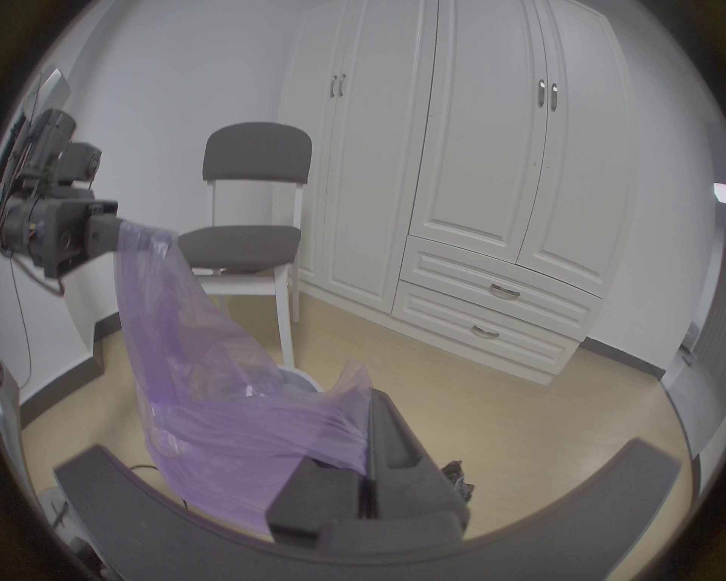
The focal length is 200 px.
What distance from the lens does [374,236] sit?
786mm

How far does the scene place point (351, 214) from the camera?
0.80 m

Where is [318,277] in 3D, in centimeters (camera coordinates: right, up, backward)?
(-23.5, 7.4, -101.6)

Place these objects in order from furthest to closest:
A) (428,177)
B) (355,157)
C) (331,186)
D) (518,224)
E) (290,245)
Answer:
1. (331,186)
2. (355,157)
3. (428,177)
4. (518,224)
5. (290,245)

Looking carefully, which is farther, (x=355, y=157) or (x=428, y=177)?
(x=355, y=157)

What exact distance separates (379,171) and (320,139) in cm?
34.0

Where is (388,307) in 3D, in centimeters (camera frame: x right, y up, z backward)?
(11.0, -7.3, -87.8)

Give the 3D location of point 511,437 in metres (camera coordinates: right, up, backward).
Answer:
(0.473, -0.468, -0.441)

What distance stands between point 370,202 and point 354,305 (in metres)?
0.49

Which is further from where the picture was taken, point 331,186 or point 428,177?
point 331,186

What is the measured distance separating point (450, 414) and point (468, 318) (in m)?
0.36

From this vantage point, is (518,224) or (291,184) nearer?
(518,224)

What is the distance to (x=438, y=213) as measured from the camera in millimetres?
638

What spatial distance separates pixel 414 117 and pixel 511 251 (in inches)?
22.63

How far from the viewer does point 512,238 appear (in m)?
0.54

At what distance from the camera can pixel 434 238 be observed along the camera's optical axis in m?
0.67

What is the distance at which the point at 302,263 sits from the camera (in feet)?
3.43

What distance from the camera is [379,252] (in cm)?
80.1

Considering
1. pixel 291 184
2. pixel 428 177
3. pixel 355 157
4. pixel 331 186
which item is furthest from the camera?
pixel 291 184

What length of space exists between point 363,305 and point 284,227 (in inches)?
20.55

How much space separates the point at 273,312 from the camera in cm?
92.2

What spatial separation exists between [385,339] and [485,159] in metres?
0.79

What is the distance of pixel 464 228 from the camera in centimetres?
61.2
